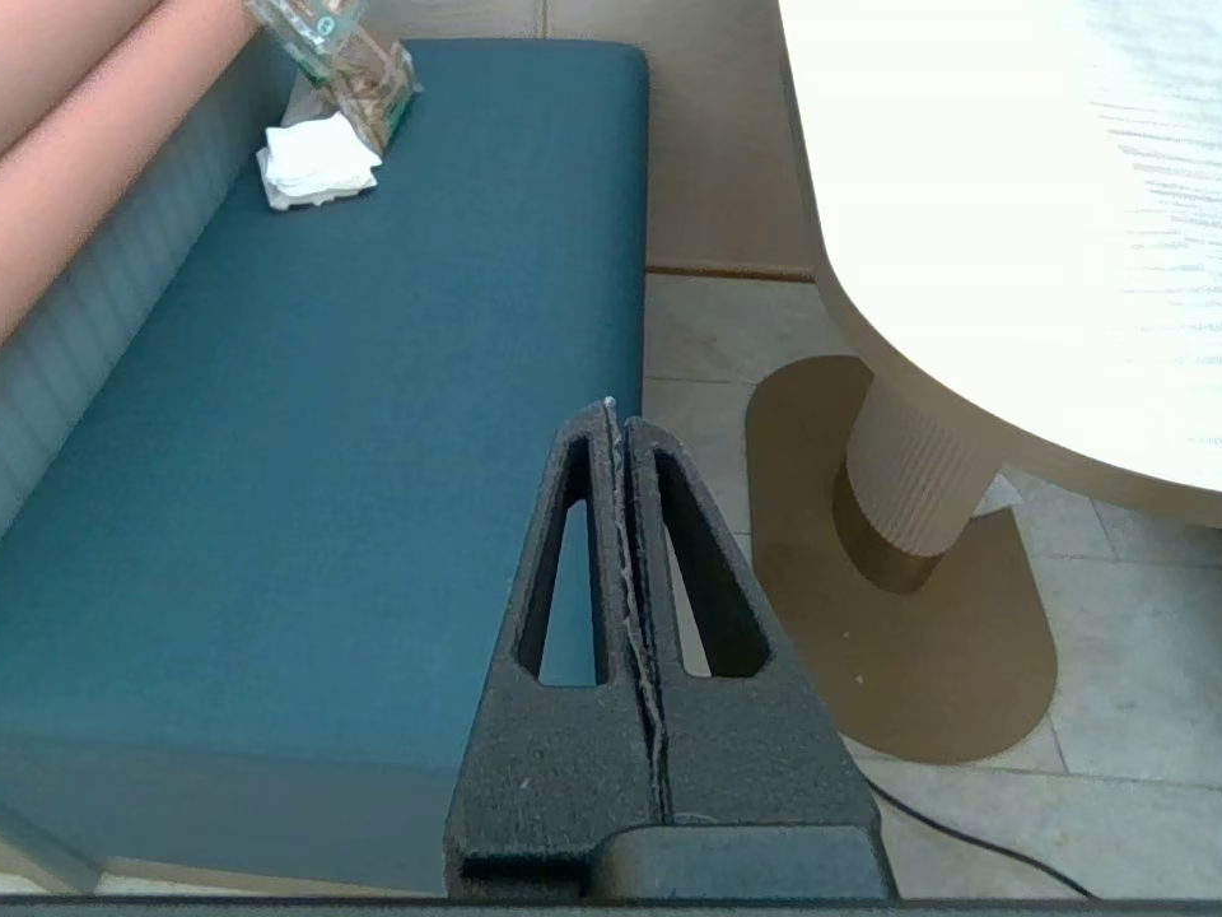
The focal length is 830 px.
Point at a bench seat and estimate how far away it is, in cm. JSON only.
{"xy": [292, 446], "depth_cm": 76.1}
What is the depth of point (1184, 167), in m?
0.491
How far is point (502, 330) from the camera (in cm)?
86.6
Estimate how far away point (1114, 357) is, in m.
0.377
